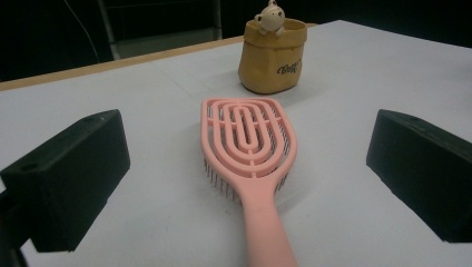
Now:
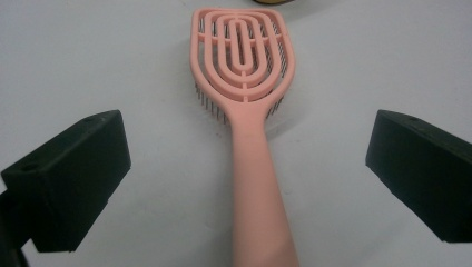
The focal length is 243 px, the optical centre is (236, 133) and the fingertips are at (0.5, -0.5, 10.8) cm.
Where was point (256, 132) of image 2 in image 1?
[267, 206]
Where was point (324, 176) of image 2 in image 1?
[340, 252]
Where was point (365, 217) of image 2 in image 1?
out of view
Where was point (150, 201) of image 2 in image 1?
out of view
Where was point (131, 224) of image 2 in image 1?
out of view
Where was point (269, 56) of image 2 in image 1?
[272, 135]
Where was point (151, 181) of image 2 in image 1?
[158, 265]
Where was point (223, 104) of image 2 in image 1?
[232, 179]
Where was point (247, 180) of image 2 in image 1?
[264, 257]
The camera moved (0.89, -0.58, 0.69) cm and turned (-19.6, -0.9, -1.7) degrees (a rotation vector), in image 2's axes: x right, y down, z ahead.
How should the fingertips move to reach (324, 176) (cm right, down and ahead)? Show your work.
In image 1: (340, 252)
Lens distortion: small, but the point shifts too little to triangulate reliably
Estimated depth ≈ 15.5 cm
Right of the camera = (x − centre x) × depth / focal length = (324 − 236) × 15.5 / 243 = 5.6 cm
Down from the camera = (y − centre y) × depth / focal length = (176 − 133) × 15.5 / 243 = 2.7 cm
From the fingertips = (right, down, depth) − fingertips = (5.6, 2.7, 15.5) − (0.5, -0.5, 10.8) = (5.1, 3.2, 4.7) cm
Between the fingers? no
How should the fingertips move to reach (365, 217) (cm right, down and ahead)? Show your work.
In image 1: out of view, so can't triangulate
Estimated depth ≈ 14.1 cm
Right of the camera = (x − centre x) × depth / focal length = (365 − 236) × 14.1 / 243 = 7.5 cm
Down from the camera = (y − centre y) × depth / focal length = (217 − 133) × 14.1 / 243 = 4.9 cm
From the fingertips = (right, down, depth) − fingertips = (7.5, 4.9, 14.1) − (0.5, -0.5, 10.8) = (7.0, 5.4, 3.3) cm
Between the fingers? no
